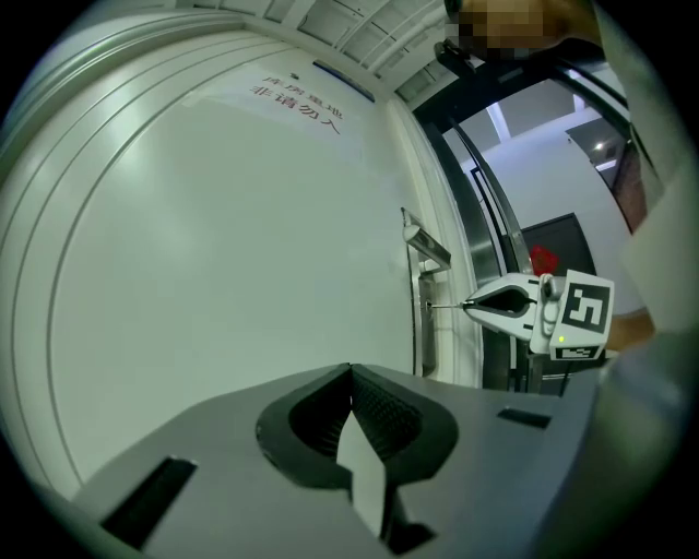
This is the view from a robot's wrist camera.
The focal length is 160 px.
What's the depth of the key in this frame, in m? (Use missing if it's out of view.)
roughly 0.294 m
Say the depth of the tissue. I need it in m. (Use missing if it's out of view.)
missing
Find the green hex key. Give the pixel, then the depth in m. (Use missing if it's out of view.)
missing
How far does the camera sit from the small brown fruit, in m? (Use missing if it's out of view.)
missing
